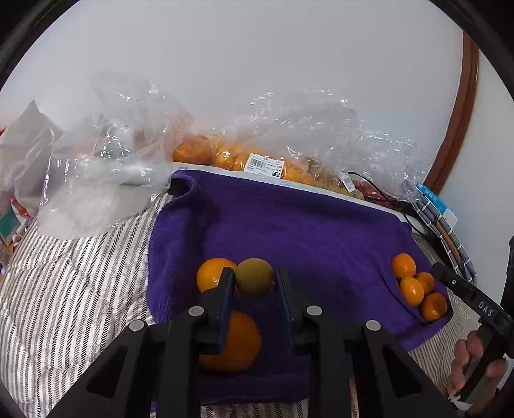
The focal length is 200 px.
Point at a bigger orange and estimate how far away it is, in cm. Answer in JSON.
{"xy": [241, 341], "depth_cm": 9.4}
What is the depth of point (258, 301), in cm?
15.2
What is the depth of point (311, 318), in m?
0.07
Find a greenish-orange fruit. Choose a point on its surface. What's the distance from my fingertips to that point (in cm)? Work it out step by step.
Where the fingertips would meet: at (253, 274), depth ≈ 13.1 cm
Greenish-orange fruit: at (254, 277), depth ≈ 11.4 cm
Forward = object depth - fingertip depth = 11.4 - 13.1 = -1.7 cm
Right of the fingertips ≈ 0.0 cm
Down from the fingertips ≈ -0.3 cm
Distance = √(forward² + right² + down²) = √((-1.7)² + 0.0² + (-0.3)²) = 1.7 cm
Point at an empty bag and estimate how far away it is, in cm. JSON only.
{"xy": [106, 161], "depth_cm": 14.6}
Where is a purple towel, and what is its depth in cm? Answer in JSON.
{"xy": [305, 231], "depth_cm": 23.5}
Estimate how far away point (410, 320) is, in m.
0.16
